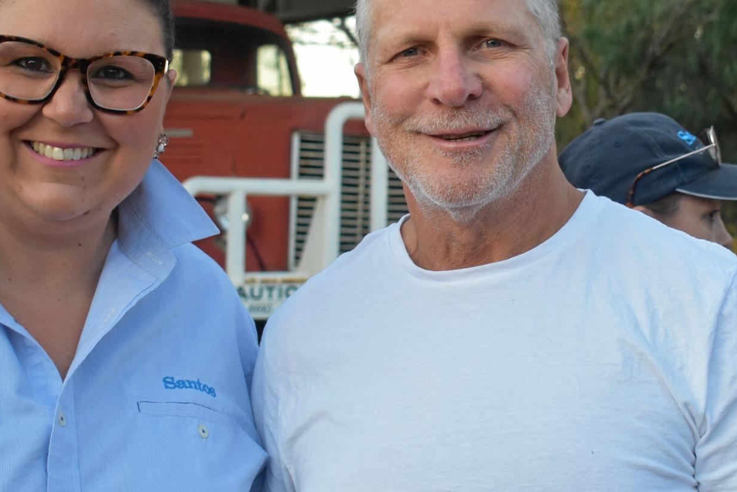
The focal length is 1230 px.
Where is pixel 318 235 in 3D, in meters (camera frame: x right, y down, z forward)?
(-0.24, -0.05, 6.02)

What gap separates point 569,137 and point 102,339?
18611 mm

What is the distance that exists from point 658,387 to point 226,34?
20.5ft

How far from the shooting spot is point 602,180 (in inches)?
132

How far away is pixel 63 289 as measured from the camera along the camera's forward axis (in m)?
2.15

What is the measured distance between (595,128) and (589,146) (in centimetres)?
17

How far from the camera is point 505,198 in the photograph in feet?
6.53

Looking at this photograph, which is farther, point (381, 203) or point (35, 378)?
point (381, 203)

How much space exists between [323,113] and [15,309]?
484 centimetres

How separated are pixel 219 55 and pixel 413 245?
5736mm

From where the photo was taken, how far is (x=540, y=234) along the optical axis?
204 centimetres

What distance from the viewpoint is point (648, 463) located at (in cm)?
180

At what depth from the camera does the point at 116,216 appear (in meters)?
2.30

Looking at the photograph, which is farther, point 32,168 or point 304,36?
point 304,36

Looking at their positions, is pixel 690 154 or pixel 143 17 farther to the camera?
pixel 690 154

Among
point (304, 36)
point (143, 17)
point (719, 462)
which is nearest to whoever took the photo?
point (719, 462)

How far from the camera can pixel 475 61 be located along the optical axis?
1996mm

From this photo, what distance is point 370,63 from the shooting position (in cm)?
210

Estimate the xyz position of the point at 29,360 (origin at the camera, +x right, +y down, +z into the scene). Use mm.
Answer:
(-534, 180, 2009)

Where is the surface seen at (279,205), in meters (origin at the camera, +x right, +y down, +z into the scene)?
(-0.47, -0.22, 6.63)

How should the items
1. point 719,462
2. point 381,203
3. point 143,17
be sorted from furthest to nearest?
point 381,203 > point 143,17 > point 719,462

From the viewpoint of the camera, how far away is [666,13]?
1932 centimetres

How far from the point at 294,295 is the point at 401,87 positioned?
0.42m
